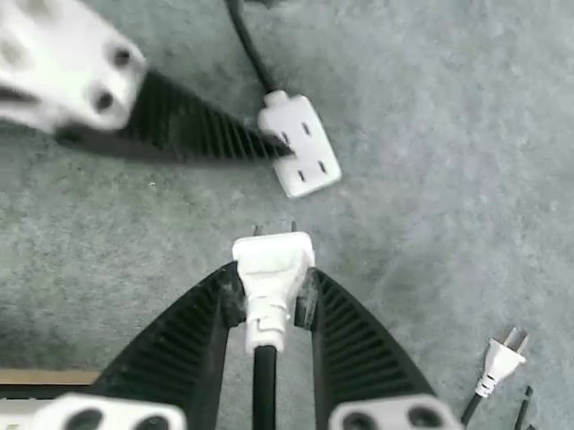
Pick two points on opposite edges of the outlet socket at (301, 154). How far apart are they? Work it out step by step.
True span ≈ 5.8 cm
Edges: (275, 92), (316, 190)
Span in pixels = √((316 - 275)² + (190 - 92)²) = 106 px
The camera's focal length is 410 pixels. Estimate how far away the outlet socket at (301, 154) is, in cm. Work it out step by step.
Depth = focal length × true span / span in pixels = 410 × 5.8 / 106 = 22.4 cm
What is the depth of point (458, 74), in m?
0.258
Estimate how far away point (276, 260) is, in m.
0.130
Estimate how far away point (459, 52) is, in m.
0.256
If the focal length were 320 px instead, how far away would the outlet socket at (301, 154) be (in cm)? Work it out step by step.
Depth = focal length × true span / span in pixels = 320 × 5.8 / 106 = 17.5 cm
